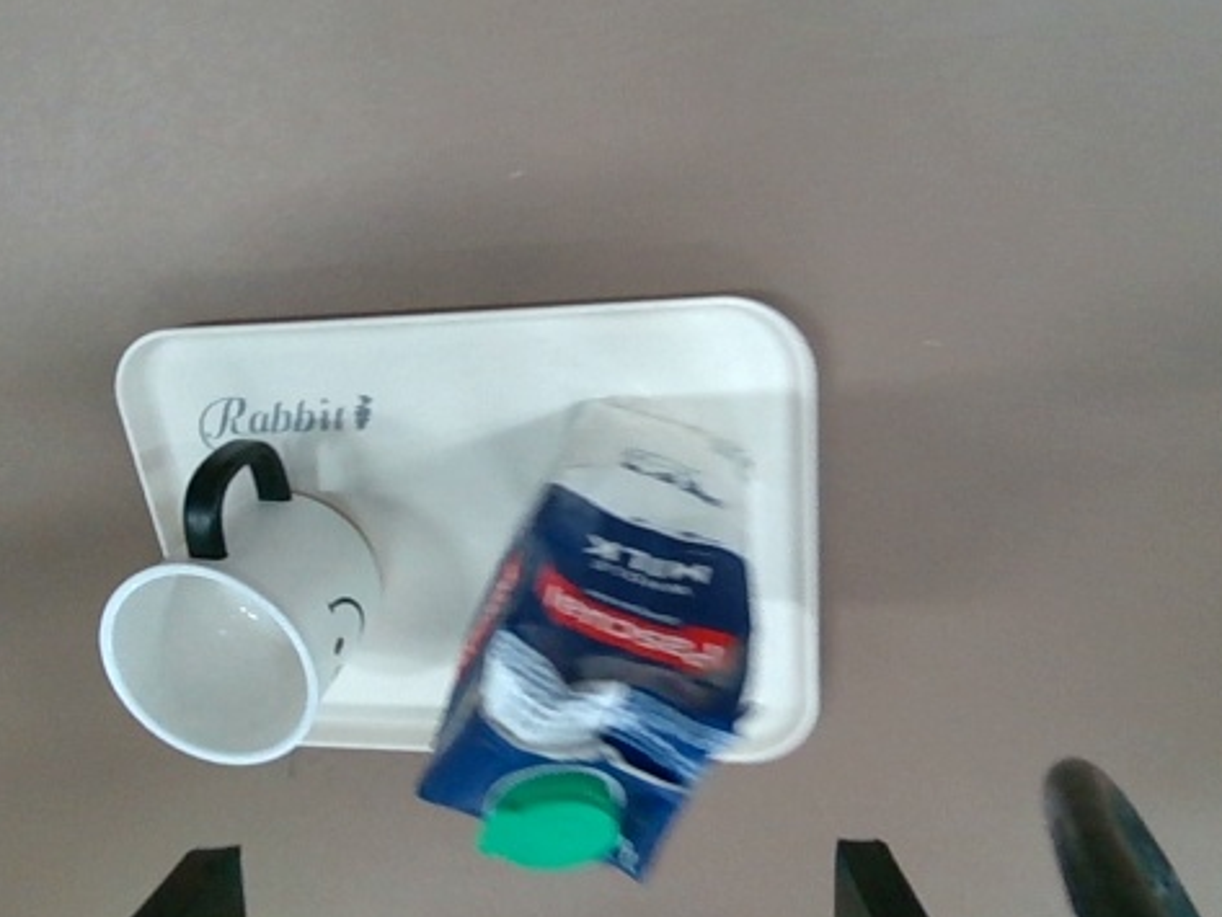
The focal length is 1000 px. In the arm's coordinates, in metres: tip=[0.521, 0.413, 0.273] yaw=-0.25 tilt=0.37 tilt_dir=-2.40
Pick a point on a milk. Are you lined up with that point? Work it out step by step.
Milk: at (600, 647)
Going straight down, the gripper lands at: (707, 375)
Error right in the picture ≈ -0.007 m
Error up in the picture ≈ -0.015 m
Picture right, in the arm's axes = (cos(yaw), sin(yaw)) = (cos(-0.25), sin(-0.25)) = (0.969, -0.247)
Picture up, in the arm's axes = (-sin(yaw), cos(yaw)) = (0.247, 0.969)
Move = error right · picture right + error up · picture up = -0.007 · (0.969, -0.247) + (-0.015) · (0.247, 0.969) = (-0.010, -0.013) m
Goal = tip + move = (0.521, 0.413) + (-0.010, -0.013) = (0.511, 0.400) m
Length of the move = √((-0.010)² + (-0.013)²) = 0.016 m
Lined up (within 0.02 m)? 0.016 < 0.02, so yes
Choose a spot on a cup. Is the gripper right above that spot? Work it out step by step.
Cup: at (236, 647)
Going straight down, the gripper lands at: (707, 375)
Error right in the picture ≈ -0.201 m
Error up in the picture ≈ -0.121 m
Picture right, in the arm's axes = (cos(yaw), sin(yaw)) = (cos(-0.25), sin(-0.25)) = (0.969, -0.247)
Picture up, in the arm's axes = (-sin(yaw), cos(yaw)) = (0.247, 0.969)
Move = error right · picture right + error up · picture up = -0.201 · (0.969, -0.247) + (-0.121) · (0.247, 0.969) = (-0.225, -0.068) m
Goal = tip + move = (0.521, 0.413) + (-0.225, -0.068) = (0.296, 0.345) m
Length of the move = √((-0.225)² + (-0.068)²) = 0.235 m
Lined up (within 0.02 m)? 0.235 ≥ 0.02, so no
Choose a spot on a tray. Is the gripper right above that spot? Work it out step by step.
Tray: at (448, 378)
Going straight down, the gripper lands at: (707, 375)
Error right in the picture ≈ -0.110 m
Error up in the picture ≈ -0.006 m
Picture right, in the arm's axes = (cos(yaw), sin(yaw)) = (cos(-0.25), sin(-0.25)) = (0.969, -0.247)
Picture up, in the arm's axes = (-sin(yaw), cos(yaw)) = (0.247, 0.969)
Move = error right · picture right + error up · picture up = -0.110 · (0.969, -0.247) + (-0.006) · (0.247, 0.969) = (-0.108, 0.021) m
Goal = tip + move = (0.521, 0.413) + (-0.108, 0.021) = (0.413, 0.434) m
Length of the move = √((-0.108)² + 0.021²) = 0.110 m
Lined up (within 0.02 m)? 0.110 ≥ 0.02, so no
